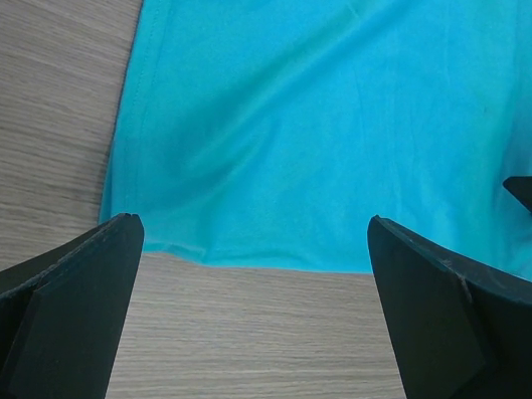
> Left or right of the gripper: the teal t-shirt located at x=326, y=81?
Right, that's it.
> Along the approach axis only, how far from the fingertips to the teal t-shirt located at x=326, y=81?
174 millimeters or so.
